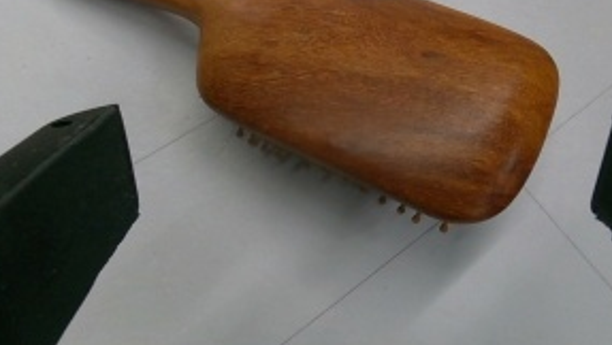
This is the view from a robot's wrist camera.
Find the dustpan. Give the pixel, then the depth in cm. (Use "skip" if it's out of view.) skip
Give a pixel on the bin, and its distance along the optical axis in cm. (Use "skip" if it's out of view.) skip
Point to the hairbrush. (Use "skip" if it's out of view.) (363, 81)
